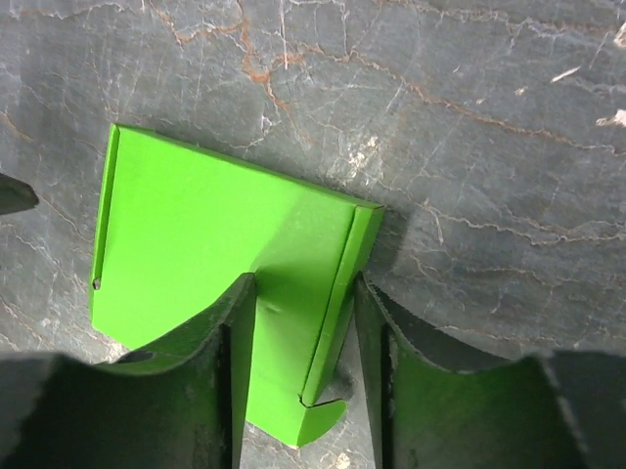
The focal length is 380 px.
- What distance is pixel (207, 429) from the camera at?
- around 6.7 cm
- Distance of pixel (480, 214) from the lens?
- around 13.7 cm
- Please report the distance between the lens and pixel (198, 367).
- around 6.6 cm
